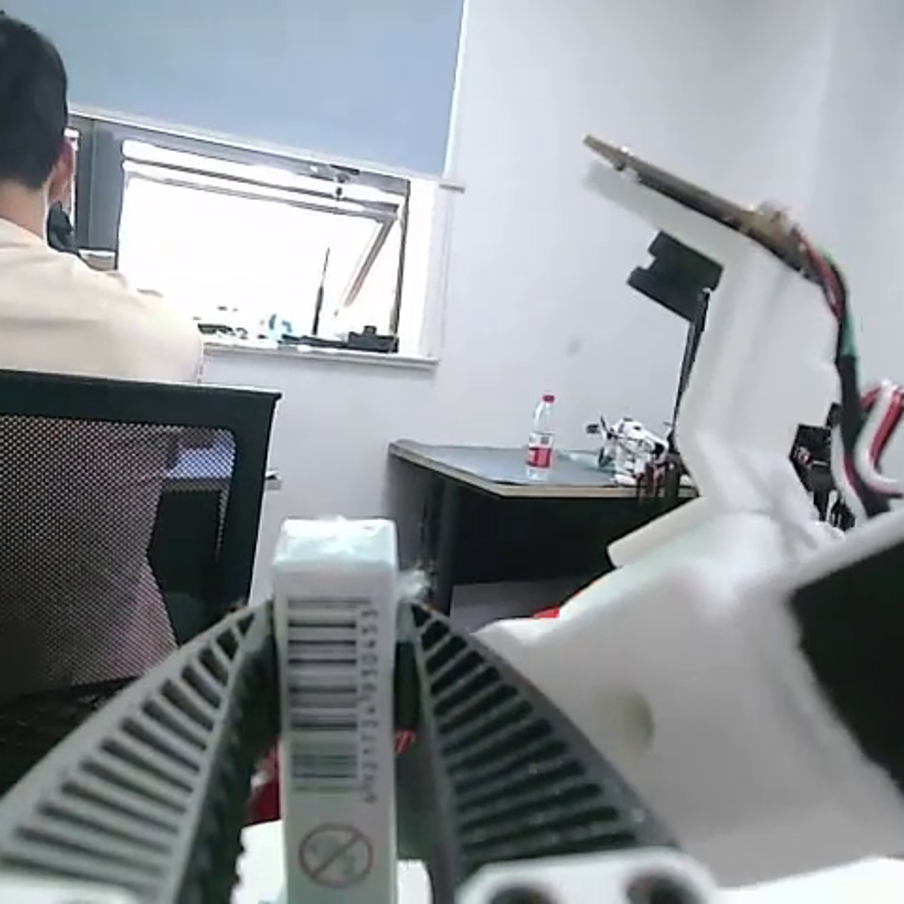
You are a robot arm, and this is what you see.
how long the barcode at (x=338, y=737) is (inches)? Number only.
1.1
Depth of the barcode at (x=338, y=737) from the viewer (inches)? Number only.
4.8
